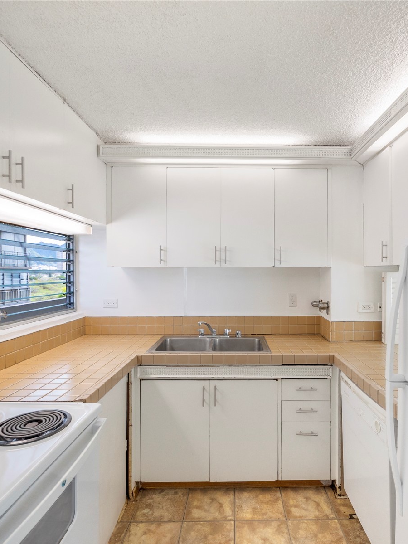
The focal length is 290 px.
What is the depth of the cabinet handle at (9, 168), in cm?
128.5
